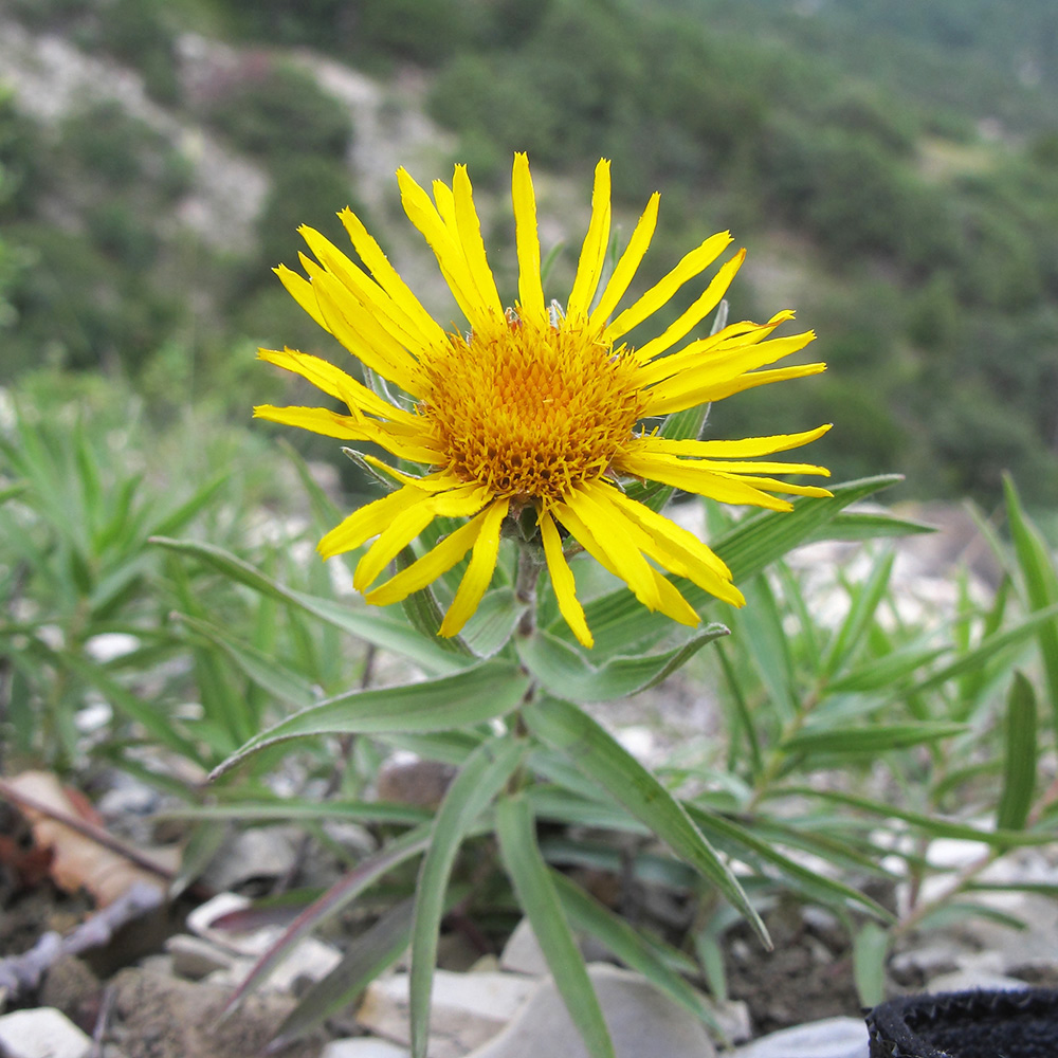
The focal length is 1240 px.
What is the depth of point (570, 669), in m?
0.113
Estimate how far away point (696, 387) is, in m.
0.104
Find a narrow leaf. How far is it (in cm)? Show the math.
Position in the image: (328, 609)
Endpoints: (153, 536), (464, 667)
Apparent span = √((464 - 153)² + (667 - 536)²) = 337 px
Real span ≈ 3.3 cm
Distance from the camera = focal length × real span / apparent span = 1240 × 3.3 / 337 = 12.1 cm
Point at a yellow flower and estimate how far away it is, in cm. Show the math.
Position in the image: (534, 404)
Endpoints: (263, 349), (826, 493)
Apparent span = √((826 - 263)² + (493 - 349)²) = 581 px
Real span ≈ 4.8 cm
Distance from the camera = focal length × real span / apparent span = 1240 × 4.8 / 581 = 10.2 cm
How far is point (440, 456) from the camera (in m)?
0.104
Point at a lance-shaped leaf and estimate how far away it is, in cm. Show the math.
Position in the image: (739, 557)
Endpoints: (567, 639), (897, 474)
Apparent span = √((897 - 567)² + (639 - 474)²) = 369 px
Real span ≈ 3.5 cm
Distance from the camera = focal length × real span / apparent span = 1240 × 3.5 / 369 = 11.8 cm
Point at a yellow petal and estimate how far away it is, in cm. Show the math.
Position in the image: (732, 447)
Endpoints: (637, 447), (830, 427)
Apparent span = √((830 - 637)² + (447 - 427)²) = 194 px
Real span ≈ 1.6 cm
Distance from the camera = focal length × real span / apparent span = 1240 × 1.6 / 194 = 10.2 cm
